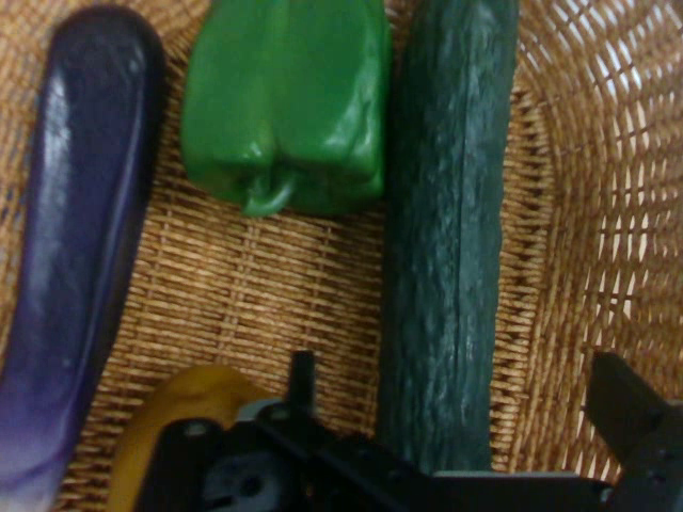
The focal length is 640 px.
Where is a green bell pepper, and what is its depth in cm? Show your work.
Location: (284, 102)
Edges: (183, 108), (384, 108)
Size in the image = 384 - 183 = 201 px
Actual size ≈ 6.1 cm
Distance = focal length * actual size / size in the image = 640 * 6.1 / 201 = 19.4 cm
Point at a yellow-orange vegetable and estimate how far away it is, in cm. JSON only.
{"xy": [175, 411], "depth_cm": 19.6}
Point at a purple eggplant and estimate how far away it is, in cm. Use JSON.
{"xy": [80, 245], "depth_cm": 21.5}
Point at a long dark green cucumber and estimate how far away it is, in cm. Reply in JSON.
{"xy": [449, 212], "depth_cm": 20.3}
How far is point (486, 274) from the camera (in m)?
0.202
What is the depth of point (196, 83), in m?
0.196
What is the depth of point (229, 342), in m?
0.247
